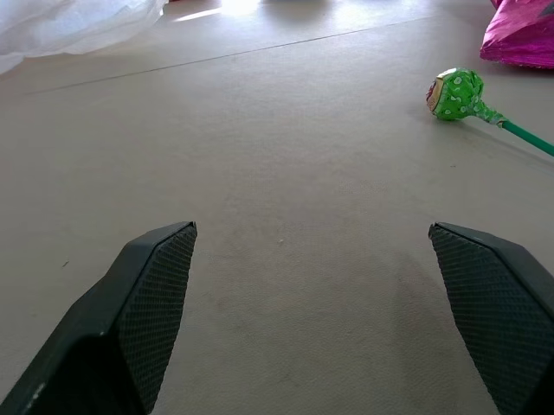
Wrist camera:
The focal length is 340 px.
| foreground pick, the spot at (x=394, y=388) vs the spot at (x=223, y=299) | the spot at (x=394, y=388) |
| the spot at (x=232, y=220) depth | 137 mm |
| deeper object, the spot at (x=544, y=187) vs the spot at (x=333, y=283) | the spot at (x=544, y=187) |
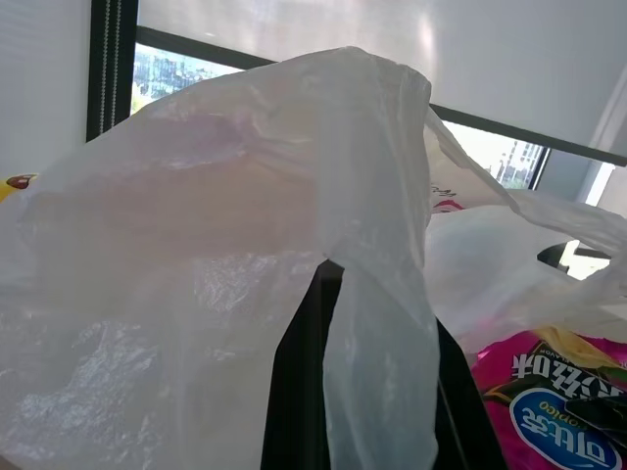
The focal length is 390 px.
| foreground pick, the spot at (x=262, y=153) vs the spot at (x=282, y=363) | the spot at (x=282, y=363) |
| the spot at (x=447, y=421) depth | 63 mm |
| deeper object, the spot at (x=459, y=385) vs the spot at (x=289, y=33) | the spot at (x=289, y=33) |
